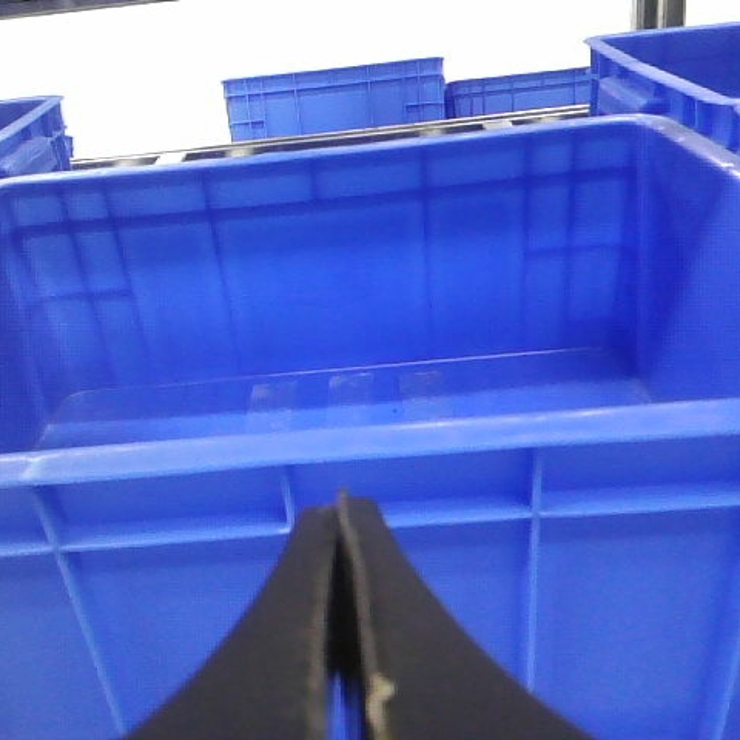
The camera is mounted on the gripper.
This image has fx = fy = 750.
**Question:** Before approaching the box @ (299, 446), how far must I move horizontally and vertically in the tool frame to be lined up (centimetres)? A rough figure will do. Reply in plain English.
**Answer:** It's 1 cm left and 2 cm down.

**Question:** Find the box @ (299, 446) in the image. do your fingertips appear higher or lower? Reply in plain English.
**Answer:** In the image, the fingertips appear lower than the box @ (299, 446).

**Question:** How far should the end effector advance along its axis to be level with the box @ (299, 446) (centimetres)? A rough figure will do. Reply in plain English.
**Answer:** Around 8 cm forward.

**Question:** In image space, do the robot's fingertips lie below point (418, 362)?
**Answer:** Yes.

